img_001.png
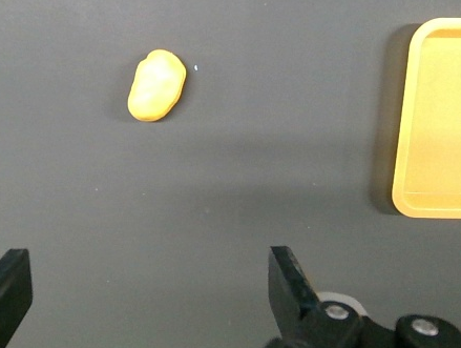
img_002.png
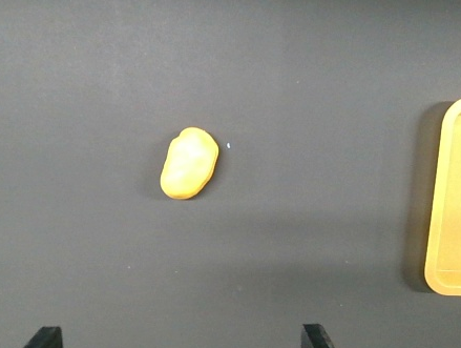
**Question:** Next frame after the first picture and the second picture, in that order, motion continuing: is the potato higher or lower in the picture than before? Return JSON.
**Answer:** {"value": "lower"}

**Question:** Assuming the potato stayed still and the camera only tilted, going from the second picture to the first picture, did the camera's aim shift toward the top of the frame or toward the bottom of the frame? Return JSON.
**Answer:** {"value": "toward the bottom of the frame"}

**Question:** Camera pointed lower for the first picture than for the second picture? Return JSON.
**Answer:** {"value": "yes"}

